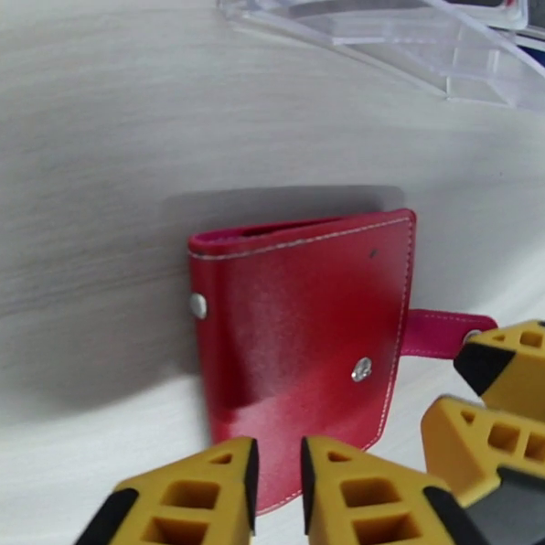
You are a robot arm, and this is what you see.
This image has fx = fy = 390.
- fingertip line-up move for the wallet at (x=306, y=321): right 0.9 centimetres, up 2.5 centimetres
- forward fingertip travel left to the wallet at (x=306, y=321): 2.9 centimetres
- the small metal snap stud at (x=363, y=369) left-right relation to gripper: right
